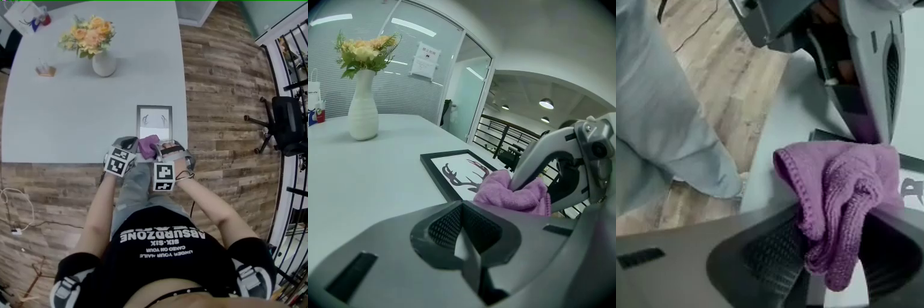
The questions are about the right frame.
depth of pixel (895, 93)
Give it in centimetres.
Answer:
It's roughly 10.7 cm from the lens.
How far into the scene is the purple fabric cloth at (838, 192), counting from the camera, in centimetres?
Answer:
That's 8.4 cm.
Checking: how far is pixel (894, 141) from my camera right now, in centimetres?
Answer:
It's roughly 15.0 cm from the lens.
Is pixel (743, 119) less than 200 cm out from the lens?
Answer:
Yes
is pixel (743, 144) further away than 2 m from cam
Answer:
No
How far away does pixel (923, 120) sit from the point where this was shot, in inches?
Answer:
Approximately 6.3 in.
